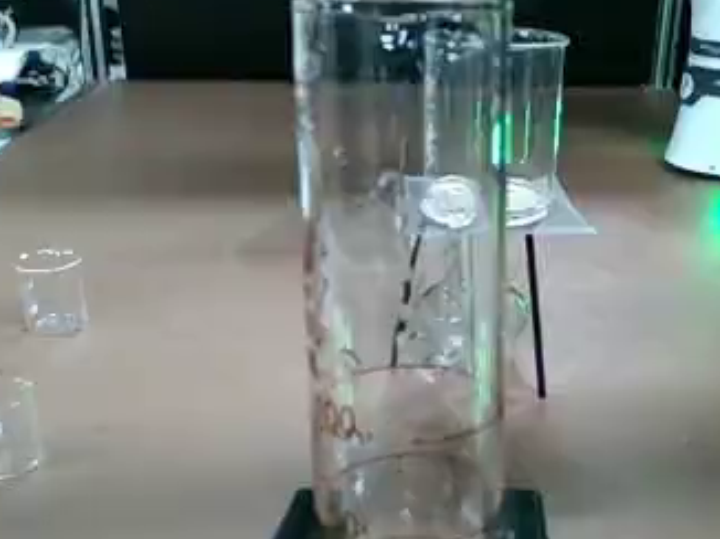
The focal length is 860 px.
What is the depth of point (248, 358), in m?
0.653
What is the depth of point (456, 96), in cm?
11.3
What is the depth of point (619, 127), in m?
1.466
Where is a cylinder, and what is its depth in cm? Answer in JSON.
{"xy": [400, 93], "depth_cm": 11.2}
